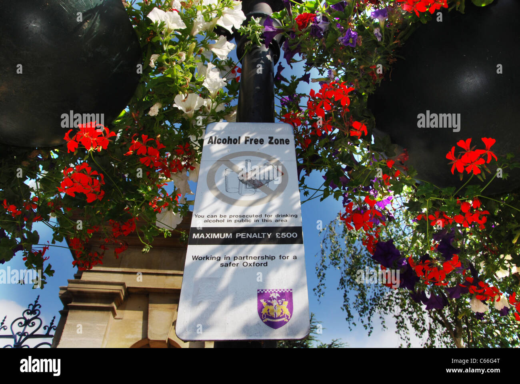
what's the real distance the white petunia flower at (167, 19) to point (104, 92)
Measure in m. 0.189
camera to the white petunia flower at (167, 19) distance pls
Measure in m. 0.791
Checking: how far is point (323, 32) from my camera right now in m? 0.874
